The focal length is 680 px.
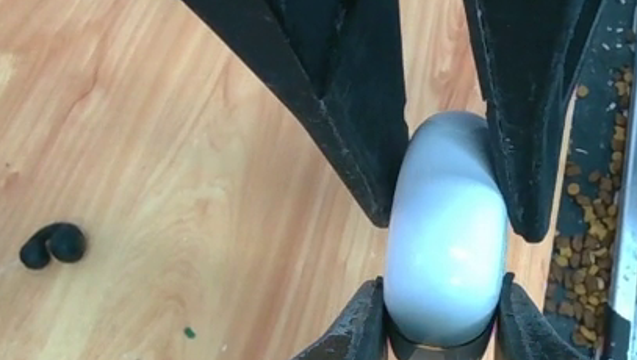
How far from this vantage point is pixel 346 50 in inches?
4.93

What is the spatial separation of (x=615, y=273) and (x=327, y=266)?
143mm

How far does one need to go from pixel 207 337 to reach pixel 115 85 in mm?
146

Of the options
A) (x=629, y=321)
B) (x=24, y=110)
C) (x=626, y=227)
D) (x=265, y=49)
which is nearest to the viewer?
(x=265, y=49)

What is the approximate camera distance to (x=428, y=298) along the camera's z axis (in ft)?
0.383

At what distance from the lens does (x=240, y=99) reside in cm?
37.0

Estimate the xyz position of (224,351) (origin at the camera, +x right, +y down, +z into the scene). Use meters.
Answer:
(-0.040, 0.076, 0.308)

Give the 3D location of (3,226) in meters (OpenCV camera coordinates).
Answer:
(-0.142, 0.022, 0.343)

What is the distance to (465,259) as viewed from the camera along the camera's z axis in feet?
0.380

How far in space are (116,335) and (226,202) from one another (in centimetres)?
7.7

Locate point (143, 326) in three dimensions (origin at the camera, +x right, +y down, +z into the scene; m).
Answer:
(-0.076, 0.065, 0.316)

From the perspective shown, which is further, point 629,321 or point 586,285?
point 586,285

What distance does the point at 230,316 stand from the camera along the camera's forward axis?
1.036 feet

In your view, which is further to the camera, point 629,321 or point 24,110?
point 24,110

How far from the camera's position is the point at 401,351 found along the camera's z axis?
5.09 inches

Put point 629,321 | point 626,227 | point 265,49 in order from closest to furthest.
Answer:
1. point 265,49
2. point 629,321
3. point 626,227

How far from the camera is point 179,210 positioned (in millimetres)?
342

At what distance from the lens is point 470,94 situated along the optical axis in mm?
367

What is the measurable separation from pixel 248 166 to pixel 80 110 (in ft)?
0.296

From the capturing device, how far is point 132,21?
0.397 metres

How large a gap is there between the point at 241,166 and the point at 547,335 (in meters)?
0.259

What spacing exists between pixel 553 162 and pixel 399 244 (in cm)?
3.2
